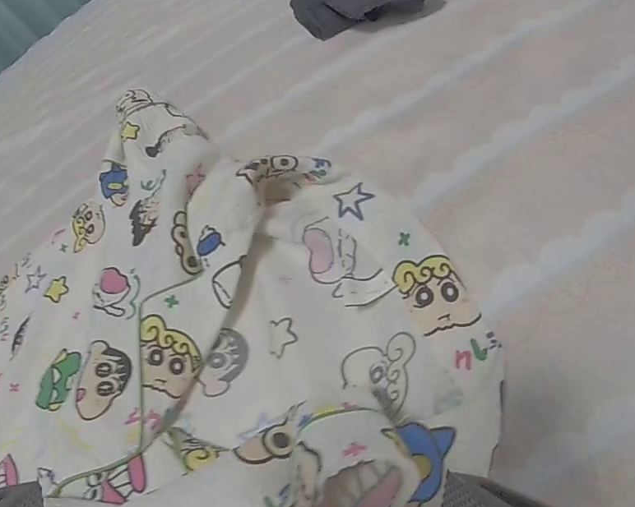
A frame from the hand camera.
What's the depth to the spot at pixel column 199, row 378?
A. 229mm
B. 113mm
A.
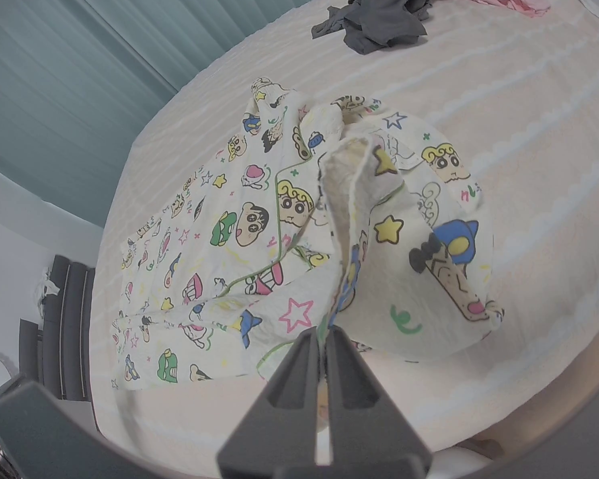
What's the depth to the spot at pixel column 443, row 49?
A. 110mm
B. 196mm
B.
